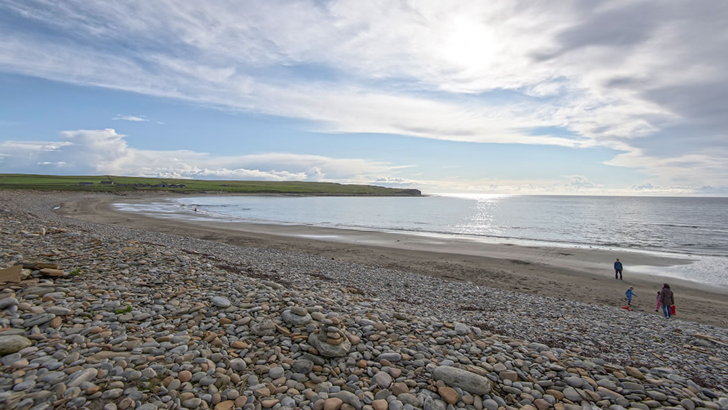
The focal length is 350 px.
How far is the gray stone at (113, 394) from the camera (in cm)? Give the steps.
Edges: (101, 396), (123, 391)
Real size ≈ 35.1 cm
Size in the image = √((123 − 101)² + (396 − 391)²) = 23 px
Depth = focal length × real size ÷ size in the image = 350 × 35.1 ÷ 23 = 534.1 cm
